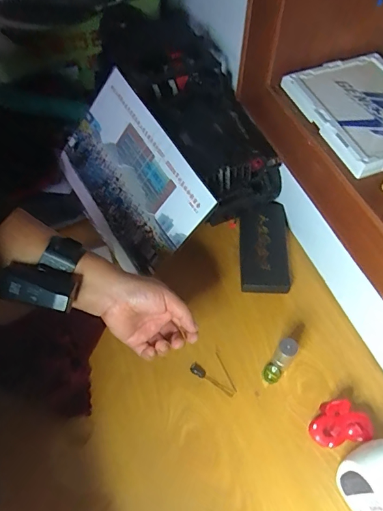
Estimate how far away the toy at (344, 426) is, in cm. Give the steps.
Edges: (308, 428), (373, 428)
Physical span ≈ 8.3 cm
Span in the image = 373 − 308 = 65 px
Focal length ≈ 400 px
Distance from the camera = focal length × physical span ÷ span in the image = 400 × 8.3 ÷ 65 = 51.1 cm
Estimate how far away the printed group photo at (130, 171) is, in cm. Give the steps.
Edges: (82, 120), (178, 249)
Physical span ≈ 25.5 cm
Span in the image = √((178 − 82)² + (249 − 120)²) = 161 px
Distance from the camera = focal length × physical span ÷ span in the image = 400 × 25.5 ÷ 161 = 63.4 cm
